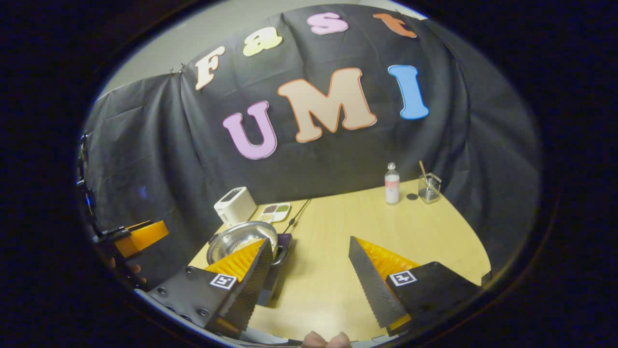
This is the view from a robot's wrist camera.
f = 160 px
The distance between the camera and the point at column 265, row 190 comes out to 80.5 cm.
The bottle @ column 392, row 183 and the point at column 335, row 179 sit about 27.9 cm from each other.
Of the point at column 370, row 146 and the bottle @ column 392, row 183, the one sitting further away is the point at column 370, row 146.
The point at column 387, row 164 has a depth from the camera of 66.1 cm.
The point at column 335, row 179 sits 74.1 cm from the camera.
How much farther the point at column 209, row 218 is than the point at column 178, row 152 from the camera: 17.9 cm.
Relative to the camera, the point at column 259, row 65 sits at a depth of 49.4 cm.
